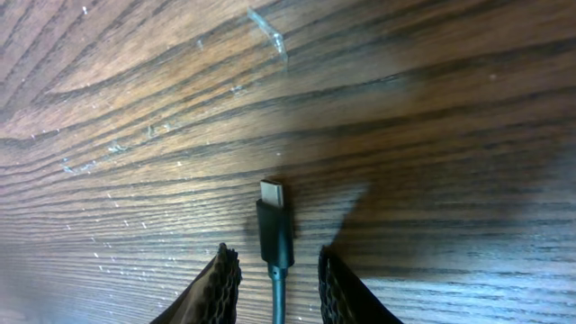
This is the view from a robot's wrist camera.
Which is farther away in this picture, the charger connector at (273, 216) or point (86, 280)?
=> Point (86, 280)
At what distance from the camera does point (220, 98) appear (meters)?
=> 0.09 m
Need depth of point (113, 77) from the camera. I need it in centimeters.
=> 10 cm
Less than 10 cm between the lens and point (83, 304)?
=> No
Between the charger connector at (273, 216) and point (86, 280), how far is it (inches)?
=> 7 in
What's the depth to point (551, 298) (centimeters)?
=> 7 cm
